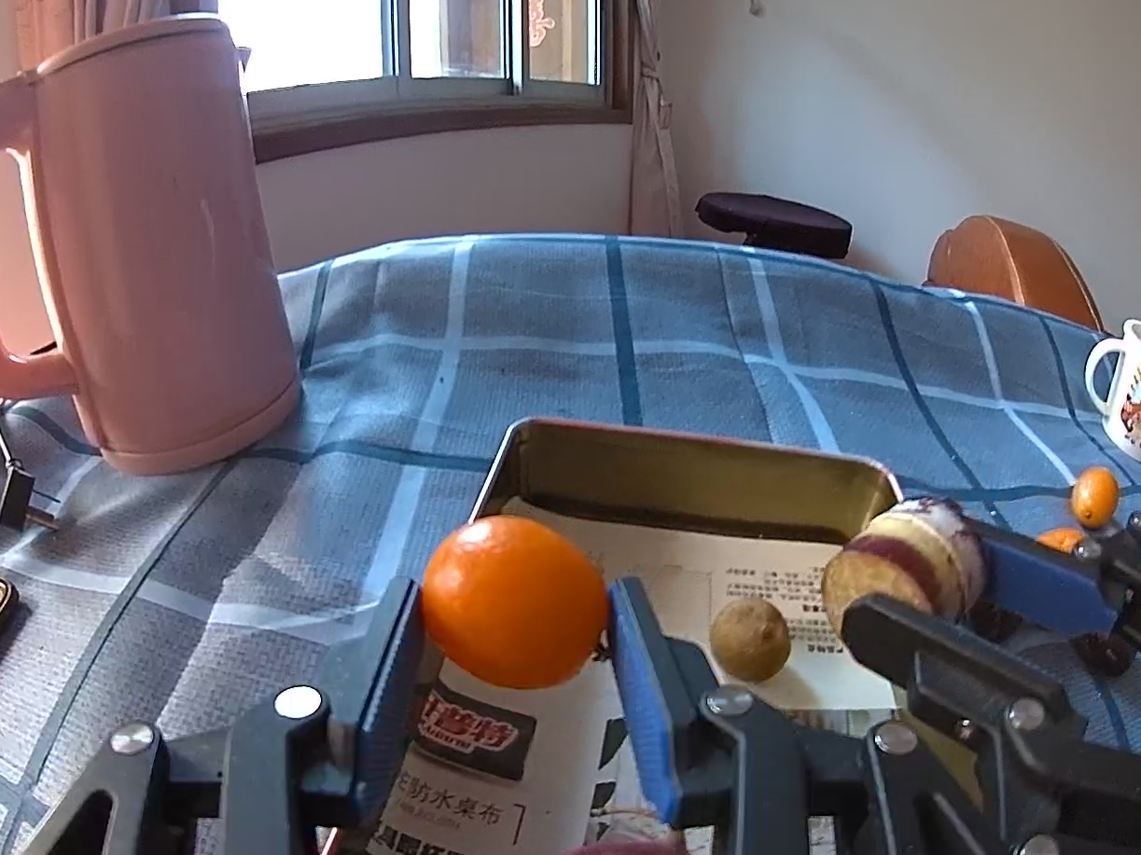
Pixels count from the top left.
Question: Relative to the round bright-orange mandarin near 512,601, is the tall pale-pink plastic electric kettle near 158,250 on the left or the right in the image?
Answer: Left

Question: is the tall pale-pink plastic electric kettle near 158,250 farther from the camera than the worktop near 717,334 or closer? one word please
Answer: Closer

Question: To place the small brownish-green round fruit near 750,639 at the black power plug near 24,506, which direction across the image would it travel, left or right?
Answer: Left

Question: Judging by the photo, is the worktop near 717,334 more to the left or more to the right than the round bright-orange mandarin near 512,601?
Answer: Right

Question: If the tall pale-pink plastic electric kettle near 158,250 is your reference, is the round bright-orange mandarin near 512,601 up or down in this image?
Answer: Down

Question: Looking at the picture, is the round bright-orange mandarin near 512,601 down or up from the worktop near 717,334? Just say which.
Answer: Down

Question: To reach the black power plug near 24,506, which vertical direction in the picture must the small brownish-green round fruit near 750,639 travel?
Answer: Up

